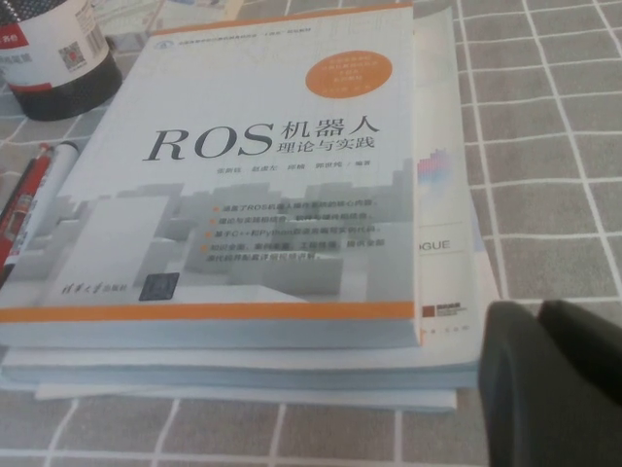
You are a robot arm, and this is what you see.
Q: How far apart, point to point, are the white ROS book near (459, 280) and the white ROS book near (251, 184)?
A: My estimate is 11.0 cm.
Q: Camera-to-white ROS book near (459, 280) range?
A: 24.7 cm from the camera.
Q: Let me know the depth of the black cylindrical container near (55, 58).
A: The camera is 42.2 cm from the black cylindrical container near (55, 58).
